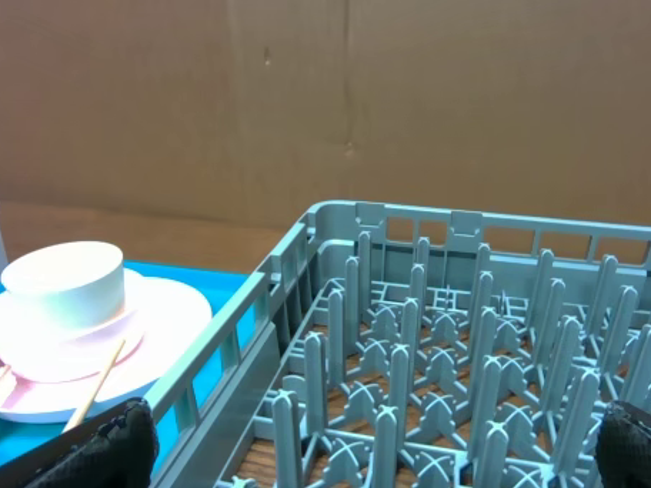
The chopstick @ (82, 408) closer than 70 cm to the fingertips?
Yes.
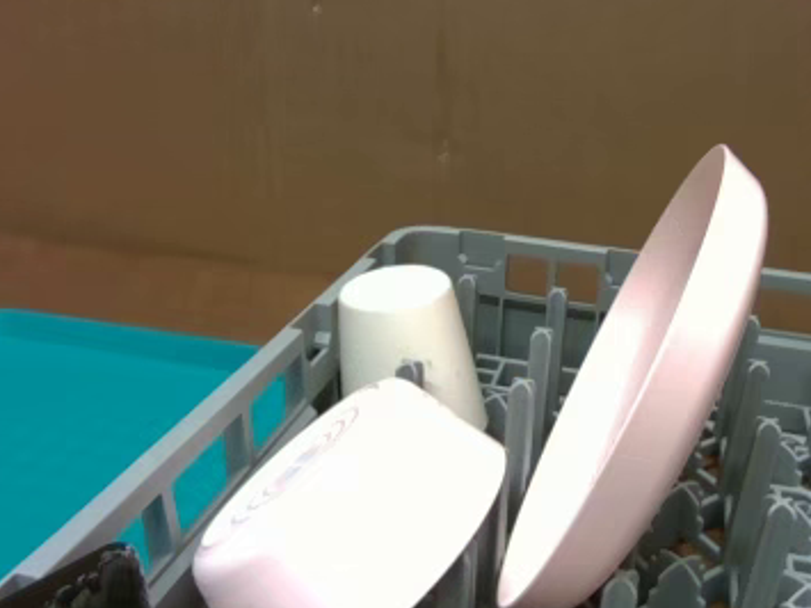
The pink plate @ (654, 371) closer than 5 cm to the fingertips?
No.
